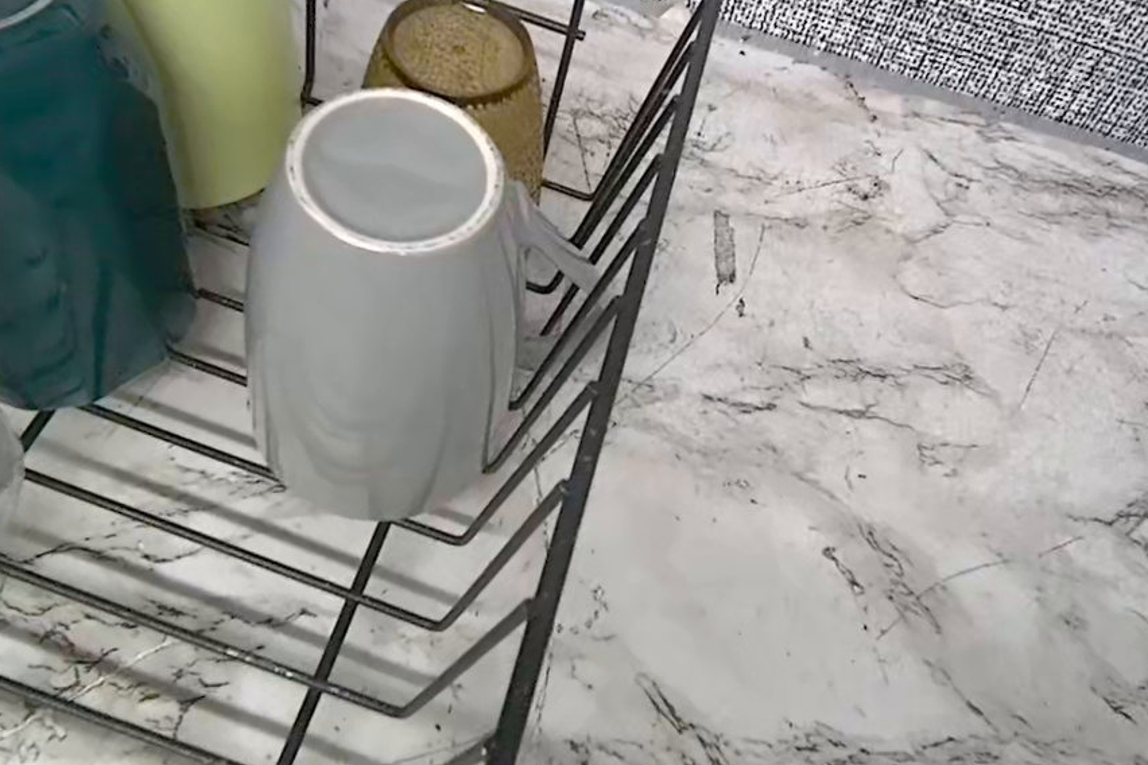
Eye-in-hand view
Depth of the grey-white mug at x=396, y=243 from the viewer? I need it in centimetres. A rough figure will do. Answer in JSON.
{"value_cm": 21}
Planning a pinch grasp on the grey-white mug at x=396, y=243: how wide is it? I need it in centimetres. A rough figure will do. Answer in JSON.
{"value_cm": 8}
